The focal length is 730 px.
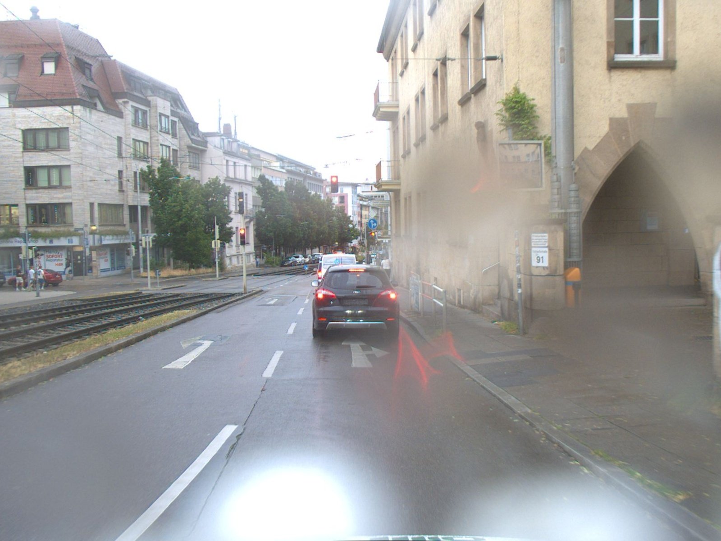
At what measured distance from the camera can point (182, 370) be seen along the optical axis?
11.0 metres

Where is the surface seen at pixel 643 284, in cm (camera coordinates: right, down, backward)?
(763, 36, -1932)

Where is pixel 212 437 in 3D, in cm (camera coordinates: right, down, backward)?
(-138, 149, -692)

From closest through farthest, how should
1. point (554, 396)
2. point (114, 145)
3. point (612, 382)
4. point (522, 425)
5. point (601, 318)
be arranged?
point (522, 425)
point (554, 396)
point (612, 382)
point (601, 318)
point (114, 145)

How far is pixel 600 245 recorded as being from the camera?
19.2m

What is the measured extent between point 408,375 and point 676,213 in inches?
461

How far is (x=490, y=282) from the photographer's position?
18.9 m

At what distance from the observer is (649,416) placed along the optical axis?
6984mm

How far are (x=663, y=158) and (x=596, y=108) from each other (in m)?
1.82

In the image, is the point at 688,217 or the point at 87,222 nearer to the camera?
the point at 688,217

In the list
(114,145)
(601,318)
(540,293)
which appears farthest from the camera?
(114,145)

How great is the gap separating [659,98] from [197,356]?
433 inches

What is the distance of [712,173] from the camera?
1574 cm

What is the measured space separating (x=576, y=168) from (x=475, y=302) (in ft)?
17.3

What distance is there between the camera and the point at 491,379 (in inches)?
389

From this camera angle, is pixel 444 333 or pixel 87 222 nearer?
pixel 444 333

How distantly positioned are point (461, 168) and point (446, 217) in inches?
123

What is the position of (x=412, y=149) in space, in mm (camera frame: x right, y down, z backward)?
(2380, -5216, -32686)

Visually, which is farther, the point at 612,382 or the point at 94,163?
the point at 94,163

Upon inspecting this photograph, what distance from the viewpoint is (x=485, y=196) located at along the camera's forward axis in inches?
722

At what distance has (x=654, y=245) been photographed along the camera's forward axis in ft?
63.2

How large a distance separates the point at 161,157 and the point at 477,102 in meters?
64.8

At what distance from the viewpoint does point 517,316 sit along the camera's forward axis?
1504 centimetres
